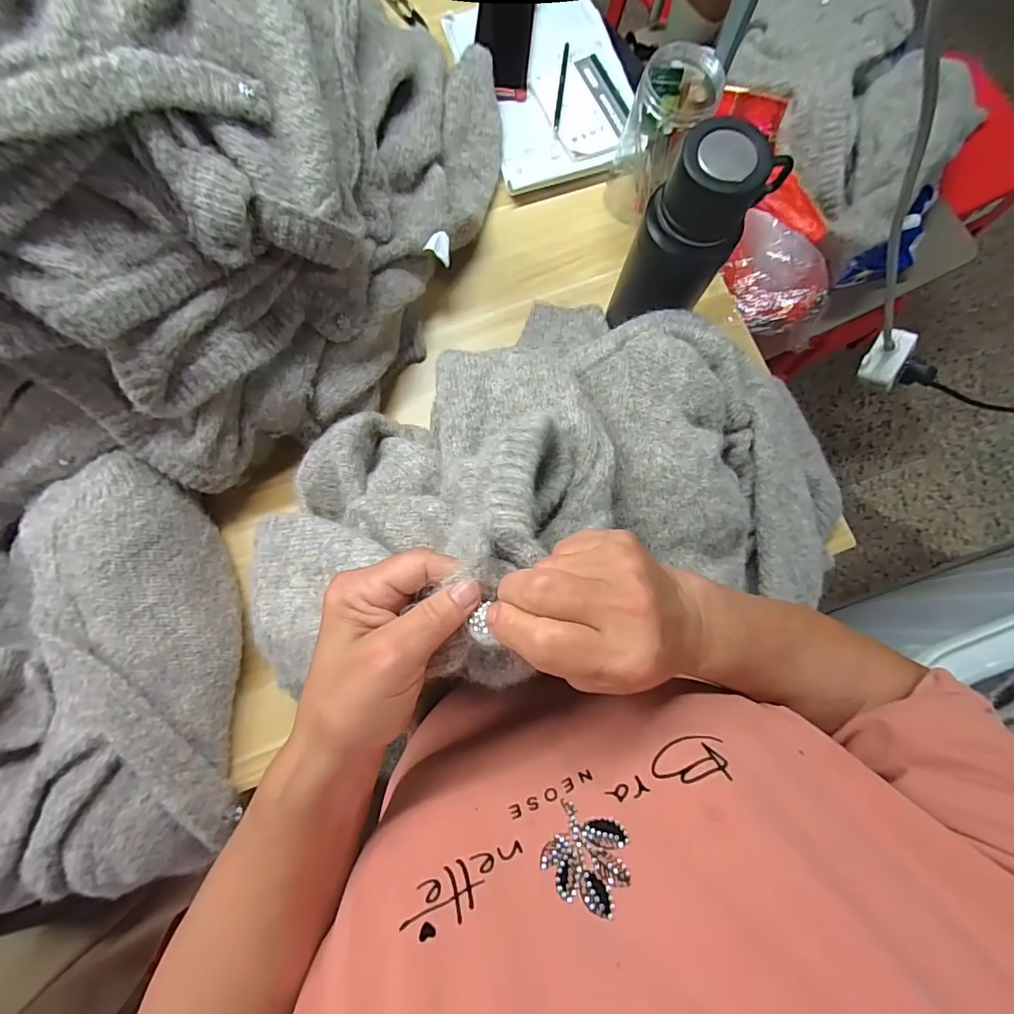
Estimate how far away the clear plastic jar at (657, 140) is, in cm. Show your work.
Opposite edges: (698, 44), (627, 222)
Real size ~ 21.8 cm
Size in the image = sqrt((698 - 627)**2 + (222 - 44)**2) = 192 px
Focal length ~ 470 px
Distance = focal length * real size / size in the image = 470 * 21.8 / 192 = 53.4 cm
